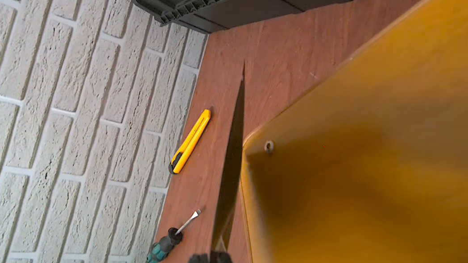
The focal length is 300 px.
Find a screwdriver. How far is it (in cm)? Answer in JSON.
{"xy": [170, 241], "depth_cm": 51.9}
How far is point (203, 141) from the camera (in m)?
0.550
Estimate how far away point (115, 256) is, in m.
0.658
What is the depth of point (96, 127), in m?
0.622
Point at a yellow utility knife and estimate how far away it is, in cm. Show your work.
Pixel: (188, 146)
Edges: (171, 172), (209, 109)
Size in pixels = √((209 − 171)² + (172 − 109)²) = 74 px
Real size ≈ 14.7 cm
Depth = focal length × real size / size in pixels = 300 × 14.7 / 74 = 59.6 cm
